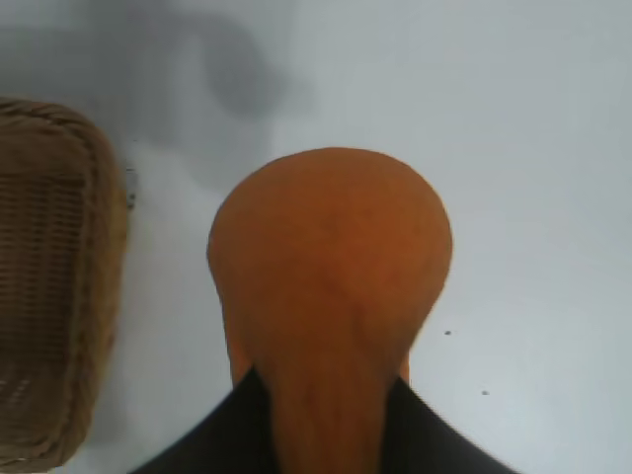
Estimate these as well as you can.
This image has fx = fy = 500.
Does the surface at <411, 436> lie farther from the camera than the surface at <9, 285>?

No.

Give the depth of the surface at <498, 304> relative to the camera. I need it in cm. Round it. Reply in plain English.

That's 33 centimeters.

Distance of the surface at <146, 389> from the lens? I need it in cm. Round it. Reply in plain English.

33 centimeters.

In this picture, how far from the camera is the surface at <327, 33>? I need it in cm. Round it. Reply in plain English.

I'd estimate 33 centimeters.

